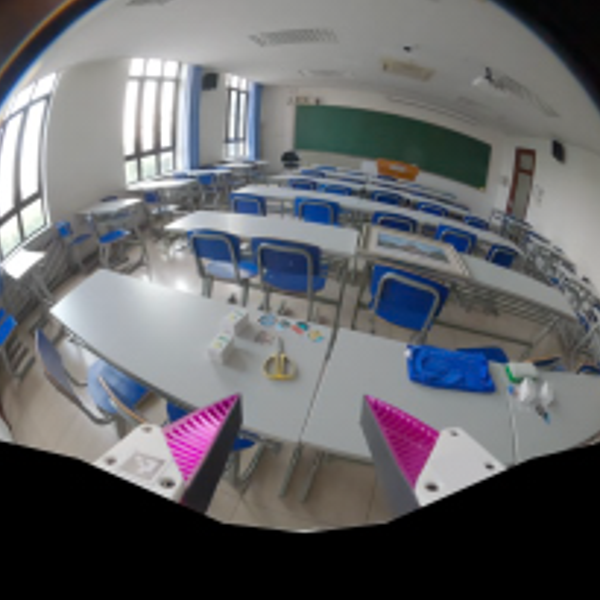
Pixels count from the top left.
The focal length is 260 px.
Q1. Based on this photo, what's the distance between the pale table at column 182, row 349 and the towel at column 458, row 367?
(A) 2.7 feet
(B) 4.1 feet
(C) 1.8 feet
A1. A

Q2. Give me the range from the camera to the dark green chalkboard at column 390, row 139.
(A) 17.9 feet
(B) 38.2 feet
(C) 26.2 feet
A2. A

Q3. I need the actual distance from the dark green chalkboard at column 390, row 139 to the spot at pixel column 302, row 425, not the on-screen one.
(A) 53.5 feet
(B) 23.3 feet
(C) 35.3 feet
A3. B

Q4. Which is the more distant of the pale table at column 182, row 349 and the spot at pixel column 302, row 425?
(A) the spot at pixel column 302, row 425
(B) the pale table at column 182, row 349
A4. B

